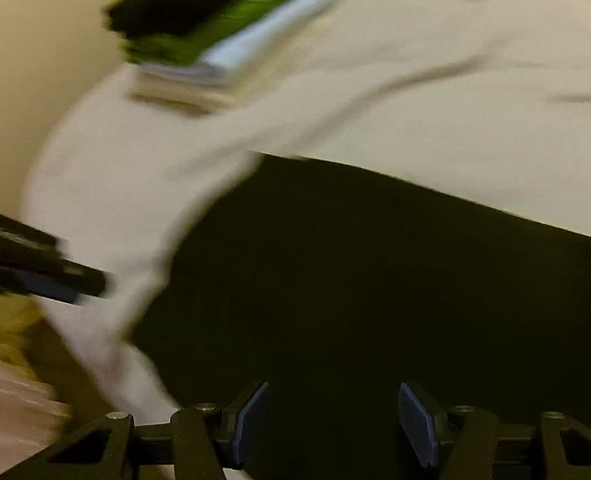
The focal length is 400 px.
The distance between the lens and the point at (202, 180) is 34.9 cm.
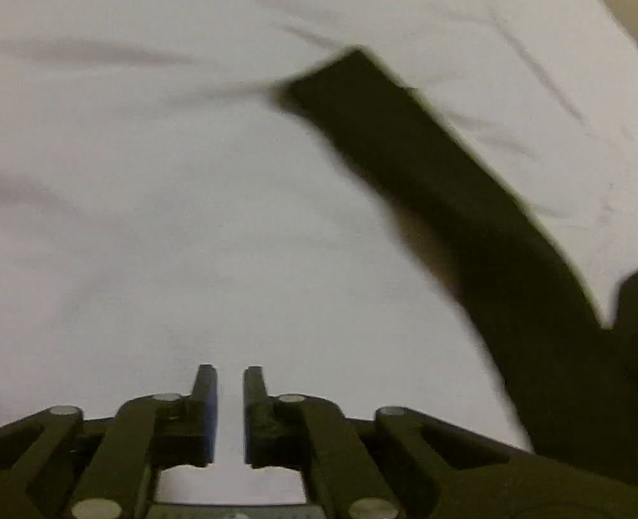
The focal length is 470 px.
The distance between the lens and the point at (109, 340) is 22.2 cm.
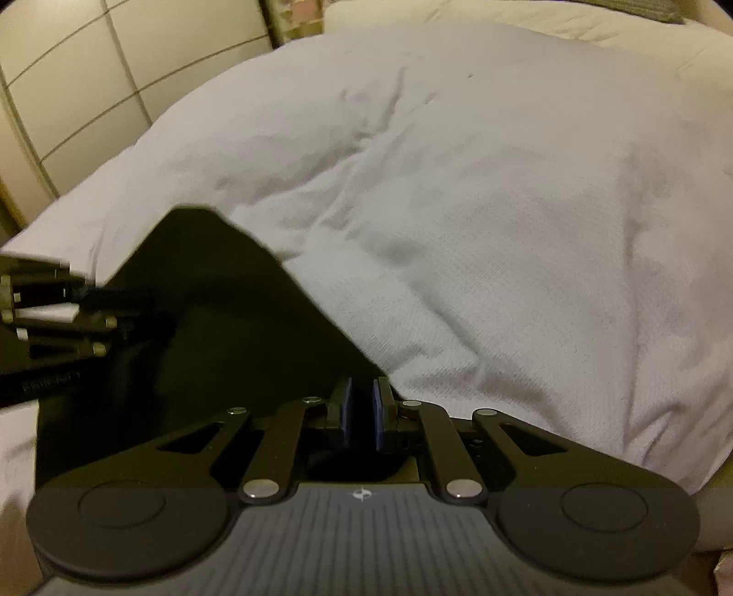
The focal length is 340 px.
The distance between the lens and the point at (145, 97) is 147.0 cm.
